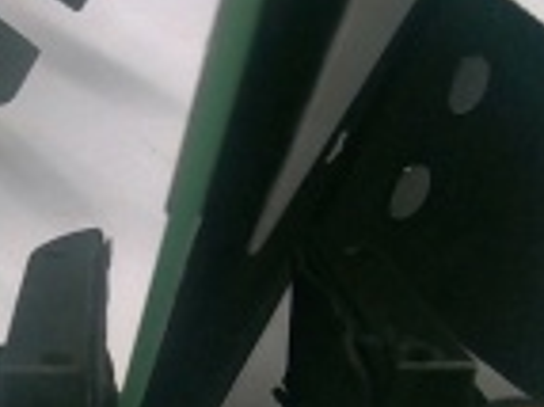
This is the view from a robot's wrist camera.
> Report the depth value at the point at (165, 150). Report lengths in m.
0.257 meters
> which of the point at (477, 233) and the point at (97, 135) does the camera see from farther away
the point at (97, 135)
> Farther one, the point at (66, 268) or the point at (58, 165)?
the point at (58, 165)
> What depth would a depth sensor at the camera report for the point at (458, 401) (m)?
0.076 meters
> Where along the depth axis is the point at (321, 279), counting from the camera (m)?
0.094 meters
